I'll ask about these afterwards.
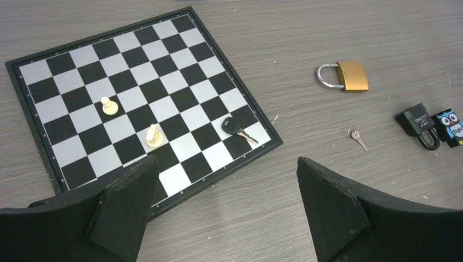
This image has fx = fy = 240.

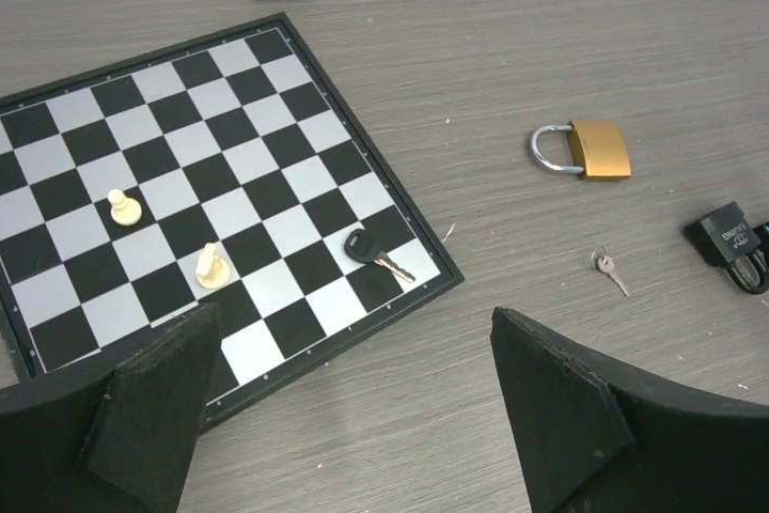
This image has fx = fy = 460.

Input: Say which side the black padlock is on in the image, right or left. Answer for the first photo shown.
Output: Right.
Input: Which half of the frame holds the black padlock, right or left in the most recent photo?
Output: Right.
